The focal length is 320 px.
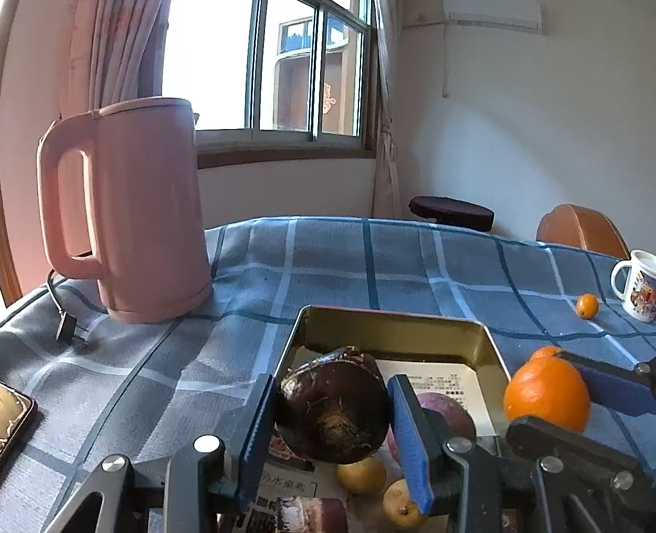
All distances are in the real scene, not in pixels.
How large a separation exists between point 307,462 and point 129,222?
0.863ft

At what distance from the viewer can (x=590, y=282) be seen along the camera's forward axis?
1.353 ft

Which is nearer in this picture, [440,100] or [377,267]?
[377,267]

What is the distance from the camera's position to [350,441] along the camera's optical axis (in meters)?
0.096

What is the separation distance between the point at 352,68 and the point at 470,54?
0.979 metres

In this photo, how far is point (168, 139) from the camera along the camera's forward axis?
272mm

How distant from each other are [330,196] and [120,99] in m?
1.455

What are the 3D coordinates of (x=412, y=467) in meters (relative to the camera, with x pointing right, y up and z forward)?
(0.023, -0.054, 0.073)

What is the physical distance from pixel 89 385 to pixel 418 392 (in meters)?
0.264

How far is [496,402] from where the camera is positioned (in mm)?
186

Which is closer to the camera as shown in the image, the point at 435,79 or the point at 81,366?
the point at 81,366

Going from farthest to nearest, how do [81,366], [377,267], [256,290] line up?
[377,267] → [256,290] → [81,366]

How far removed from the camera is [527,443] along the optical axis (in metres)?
0.082

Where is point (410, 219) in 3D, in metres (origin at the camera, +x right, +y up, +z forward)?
(0.675, 0.395, 2.594)

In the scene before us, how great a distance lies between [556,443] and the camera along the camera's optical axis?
0.072 metres

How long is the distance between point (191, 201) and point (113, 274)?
0.374ft

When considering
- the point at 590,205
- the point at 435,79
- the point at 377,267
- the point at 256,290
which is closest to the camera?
the point at 256,290

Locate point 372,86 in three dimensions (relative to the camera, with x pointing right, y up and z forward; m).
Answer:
(0.333, 1.391, 2.192)

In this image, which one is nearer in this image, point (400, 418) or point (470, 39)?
point (400, 418)

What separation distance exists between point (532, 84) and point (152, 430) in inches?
110.74

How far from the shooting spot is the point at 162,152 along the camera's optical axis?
0.272 metres

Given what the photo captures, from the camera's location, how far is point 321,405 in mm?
99

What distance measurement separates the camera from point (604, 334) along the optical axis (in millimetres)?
295
